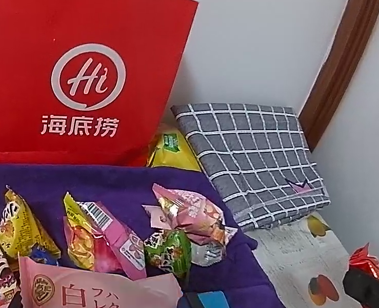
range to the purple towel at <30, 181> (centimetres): 35.0
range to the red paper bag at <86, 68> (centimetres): 32.6
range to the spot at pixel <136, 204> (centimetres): 41.5
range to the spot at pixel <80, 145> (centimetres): 38.3
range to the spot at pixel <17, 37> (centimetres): 26.7
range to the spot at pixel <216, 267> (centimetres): 37.2
